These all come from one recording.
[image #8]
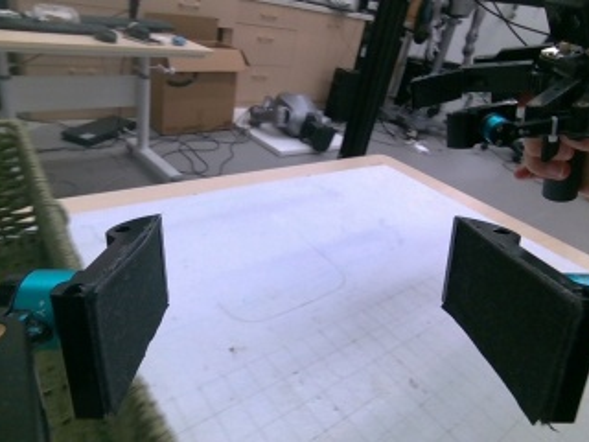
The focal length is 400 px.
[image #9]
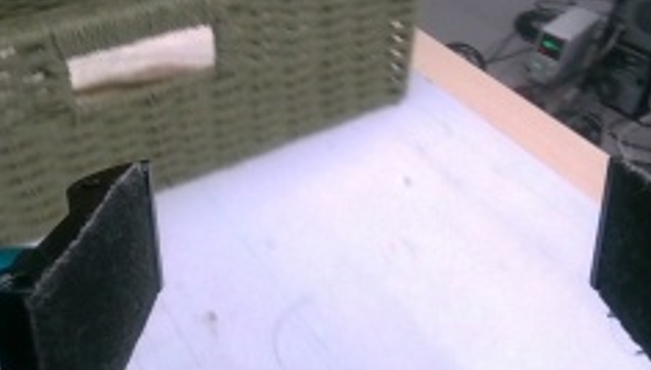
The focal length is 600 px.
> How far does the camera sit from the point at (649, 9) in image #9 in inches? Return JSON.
{"result_in": 56.3}
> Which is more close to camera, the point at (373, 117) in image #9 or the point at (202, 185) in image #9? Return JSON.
{"result": "point at (202, 185) in image #9"}
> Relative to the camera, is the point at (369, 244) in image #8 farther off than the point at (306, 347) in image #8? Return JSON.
{"result": true}
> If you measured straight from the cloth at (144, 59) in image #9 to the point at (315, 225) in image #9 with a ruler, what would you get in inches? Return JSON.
{"result_in": 6.9}
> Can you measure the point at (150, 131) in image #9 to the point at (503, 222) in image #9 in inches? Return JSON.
{"result_in": 8.6}
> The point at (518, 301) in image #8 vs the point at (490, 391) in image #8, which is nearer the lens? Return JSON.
{"result": "point at (518, 301) in image #8"}
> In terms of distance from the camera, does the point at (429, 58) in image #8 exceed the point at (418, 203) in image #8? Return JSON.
{"result": true}
